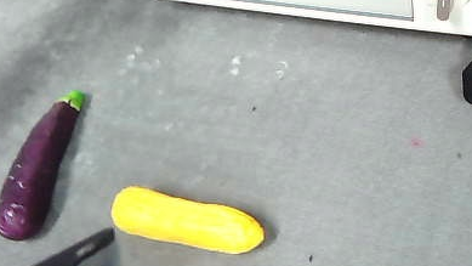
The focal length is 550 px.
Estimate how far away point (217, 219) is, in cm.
42.3
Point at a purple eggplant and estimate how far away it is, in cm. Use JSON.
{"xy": [29, 186], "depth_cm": 48.1}
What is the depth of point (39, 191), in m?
0.487
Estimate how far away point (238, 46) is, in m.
0.565
